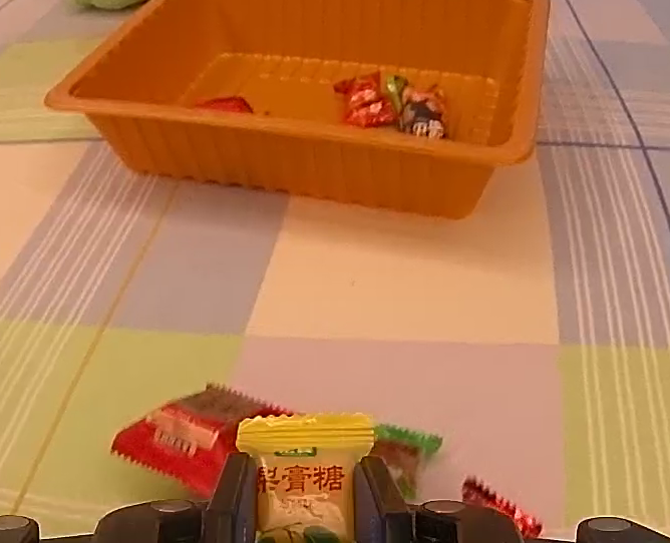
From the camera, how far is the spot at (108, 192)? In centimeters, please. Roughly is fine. Looks like 45 cm.
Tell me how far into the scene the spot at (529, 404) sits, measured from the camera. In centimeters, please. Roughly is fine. About 31 cm.
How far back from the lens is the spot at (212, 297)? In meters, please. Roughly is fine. 0.37 m.
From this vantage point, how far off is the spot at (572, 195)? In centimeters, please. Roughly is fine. That's 42 cm.
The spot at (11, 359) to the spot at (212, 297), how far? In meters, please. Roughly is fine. Approximately 0.10 m.
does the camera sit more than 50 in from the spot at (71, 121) No.
